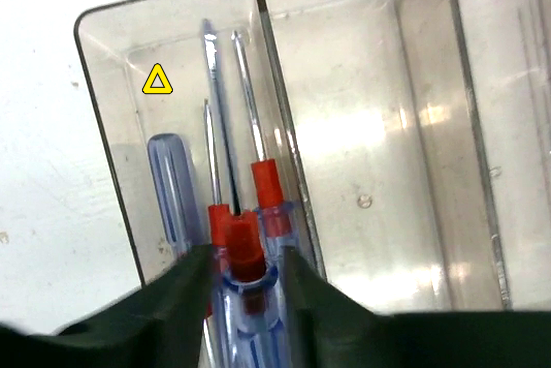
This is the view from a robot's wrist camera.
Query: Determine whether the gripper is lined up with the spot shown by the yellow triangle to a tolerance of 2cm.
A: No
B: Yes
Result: A: No
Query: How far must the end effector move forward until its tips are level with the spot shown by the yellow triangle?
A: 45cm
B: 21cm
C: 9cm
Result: C: 9cm
